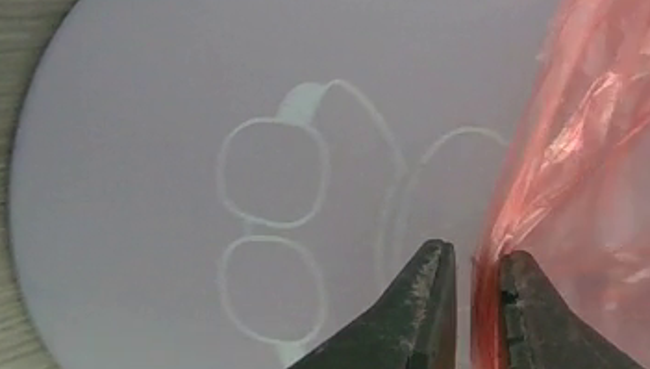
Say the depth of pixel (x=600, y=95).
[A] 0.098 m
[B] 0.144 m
B
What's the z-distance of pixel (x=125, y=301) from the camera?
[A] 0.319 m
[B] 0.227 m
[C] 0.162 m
B
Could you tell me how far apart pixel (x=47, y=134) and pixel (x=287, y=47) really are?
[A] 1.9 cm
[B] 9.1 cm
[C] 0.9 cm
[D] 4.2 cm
B
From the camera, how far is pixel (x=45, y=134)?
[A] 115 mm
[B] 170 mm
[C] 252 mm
C
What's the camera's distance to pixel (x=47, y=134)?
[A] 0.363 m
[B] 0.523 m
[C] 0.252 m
C
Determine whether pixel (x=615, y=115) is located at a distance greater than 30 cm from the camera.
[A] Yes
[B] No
B
